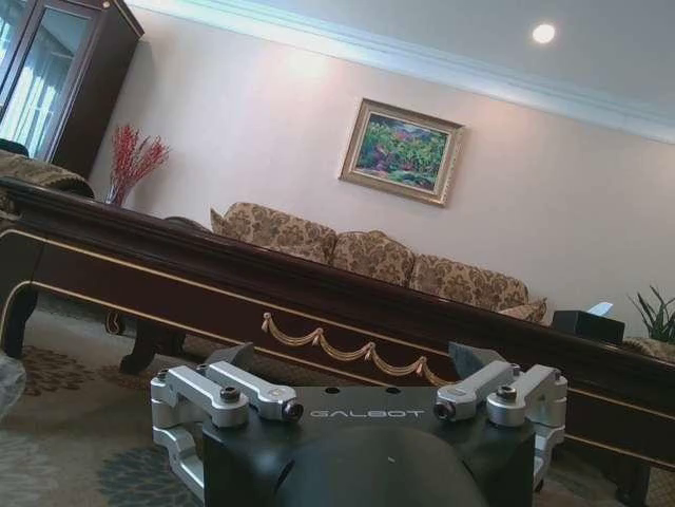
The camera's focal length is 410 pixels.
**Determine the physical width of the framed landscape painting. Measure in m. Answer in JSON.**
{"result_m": 0.78}

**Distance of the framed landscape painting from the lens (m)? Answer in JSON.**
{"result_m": 3.03}

